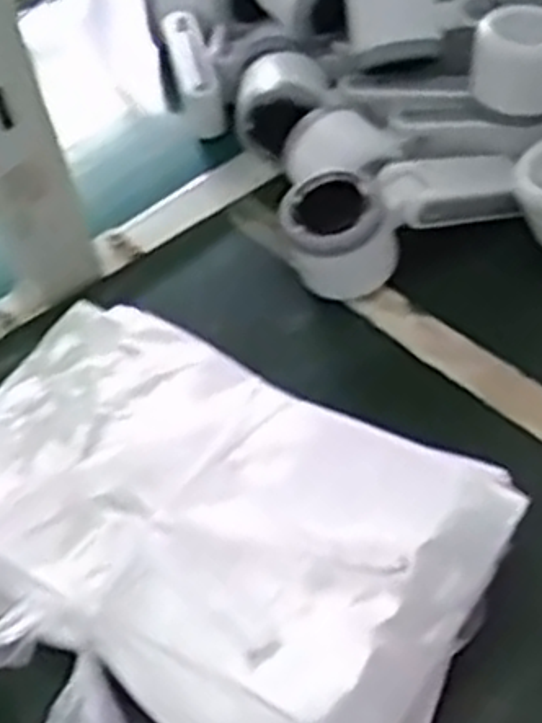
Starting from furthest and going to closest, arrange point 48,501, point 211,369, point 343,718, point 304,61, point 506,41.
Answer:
point 304,61, point 506,41, point 211,369, point 48,501, point 343,718

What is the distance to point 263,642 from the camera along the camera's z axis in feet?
1.412

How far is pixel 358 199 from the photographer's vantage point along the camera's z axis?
0.596m

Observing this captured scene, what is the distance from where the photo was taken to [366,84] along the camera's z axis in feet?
2.243

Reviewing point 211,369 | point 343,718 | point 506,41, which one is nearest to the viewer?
point 343,718

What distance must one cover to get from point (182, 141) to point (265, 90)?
3.57 inches

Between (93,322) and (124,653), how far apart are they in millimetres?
174

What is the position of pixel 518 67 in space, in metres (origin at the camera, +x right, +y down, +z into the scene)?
(0.148, -0.176, 0.629)

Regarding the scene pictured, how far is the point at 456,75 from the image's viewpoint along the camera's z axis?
68.0cm

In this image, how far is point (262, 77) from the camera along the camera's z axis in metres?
0.704

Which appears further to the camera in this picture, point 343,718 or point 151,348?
point 151,348

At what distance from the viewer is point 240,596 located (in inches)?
17.19

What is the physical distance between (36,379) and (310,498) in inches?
5.87

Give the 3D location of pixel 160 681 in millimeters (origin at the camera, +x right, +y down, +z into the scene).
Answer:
(-42, 124, 434)

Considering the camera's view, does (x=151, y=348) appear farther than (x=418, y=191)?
No

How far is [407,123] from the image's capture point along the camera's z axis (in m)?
0.658

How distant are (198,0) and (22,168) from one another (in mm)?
252

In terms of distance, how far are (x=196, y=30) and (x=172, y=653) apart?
1.576ft

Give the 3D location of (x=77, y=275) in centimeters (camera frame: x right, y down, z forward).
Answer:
(-11.2, -5.1, 63.3)

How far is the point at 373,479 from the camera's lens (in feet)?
1.530

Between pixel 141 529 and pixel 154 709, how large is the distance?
6.9 cm

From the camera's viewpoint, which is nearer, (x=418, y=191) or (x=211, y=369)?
(x=211, y=369)

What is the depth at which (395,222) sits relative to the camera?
0.614m
